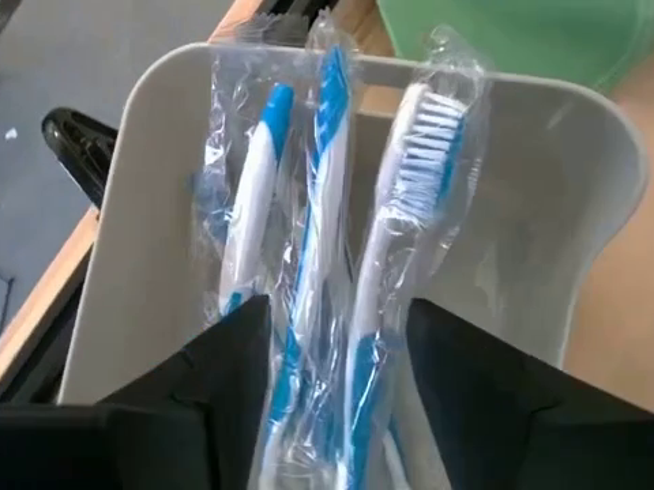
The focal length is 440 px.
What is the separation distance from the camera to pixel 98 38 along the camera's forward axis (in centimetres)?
121.2

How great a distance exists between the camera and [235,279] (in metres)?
0.128

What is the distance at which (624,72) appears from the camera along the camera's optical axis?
175 mm

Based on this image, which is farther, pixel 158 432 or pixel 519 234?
pixel 519 234

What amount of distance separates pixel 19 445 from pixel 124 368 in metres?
0.114

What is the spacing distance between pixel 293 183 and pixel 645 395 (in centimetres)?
15.5

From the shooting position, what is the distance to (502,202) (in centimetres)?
16.9

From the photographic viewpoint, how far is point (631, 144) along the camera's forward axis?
104 millimetres

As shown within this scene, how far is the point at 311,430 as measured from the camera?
0.431 ft

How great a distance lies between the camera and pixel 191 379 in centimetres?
6.5

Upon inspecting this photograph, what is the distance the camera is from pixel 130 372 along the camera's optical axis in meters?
0.138

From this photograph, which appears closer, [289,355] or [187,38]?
[289,355]

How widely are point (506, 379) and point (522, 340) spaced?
0.349ft

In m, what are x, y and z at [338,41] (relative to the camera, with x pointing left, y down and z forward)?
(-0.003, -0.052, 0.113)

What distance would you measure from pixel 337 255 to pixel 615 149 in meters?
0.072

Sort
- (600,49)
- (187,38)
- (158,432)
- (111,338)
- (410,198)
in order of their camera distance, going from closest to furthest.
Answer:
(158,432)
(410,198)
(111,338)
(600,49)
(187,38)

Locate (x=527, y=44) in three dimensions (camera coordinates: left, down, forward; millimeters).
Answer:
(-78, -78, 176)
